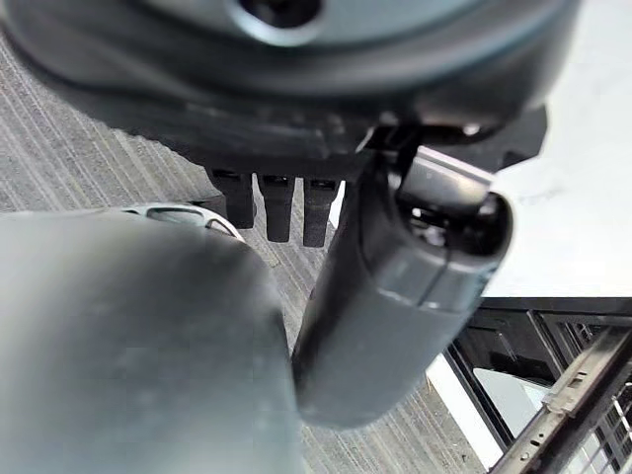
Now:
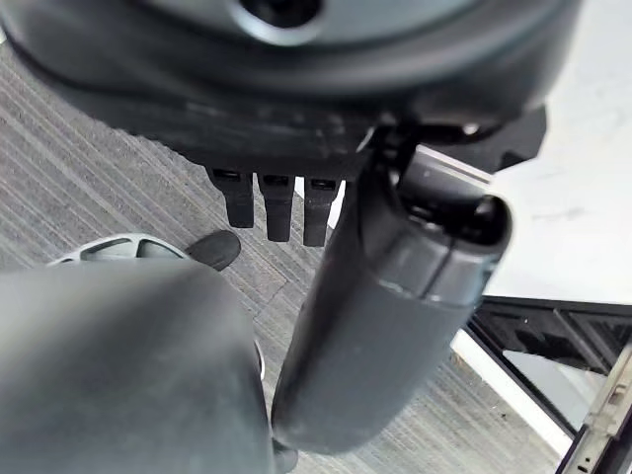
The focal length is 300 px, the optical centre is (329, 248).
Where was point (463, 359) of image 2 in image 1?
[433, 386]
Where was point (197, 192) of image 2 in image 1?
hidden
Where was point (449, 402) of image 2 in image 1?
[411, 426]
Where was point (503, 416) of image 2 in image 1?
[462, 456]
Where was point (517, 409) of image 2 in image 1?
[477, 452]
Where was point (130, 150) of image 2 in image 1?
hidden
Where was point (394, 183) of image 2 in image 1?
on the gripper
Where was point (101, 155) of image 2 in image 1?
hidden
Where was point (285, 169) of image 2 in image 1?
on the gripper
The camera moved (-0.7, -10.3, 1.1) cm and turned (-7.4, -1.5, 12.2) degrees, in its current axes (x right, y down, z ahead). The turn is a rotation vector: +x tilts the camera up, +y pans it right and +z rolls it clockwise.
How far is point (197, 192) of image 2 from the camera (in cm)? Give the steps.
Match in image 1: hidden, so can't triangulate
Estimated depth ≈ 60.9 cm
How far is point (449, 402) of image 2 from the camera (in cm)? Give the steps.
Match in image 1: (411, 426)
Lens distortion: small
Corrected for the turn = (411, 426) rotated by (7.4, 1.5, -12.2) degrees = (444, 358)
Parallax in y = 358 - 402 = -44 px
Pixels from centre = 358 - 248 = 110 px
Depth = (focal length × move down - pixels from centre × move ahead) / parallax = (300 × (-10.3) - 110 × 1.1) / (-44) = (-3090 - 121) / (-44) = -3211 / (-44) = 73.0 cm
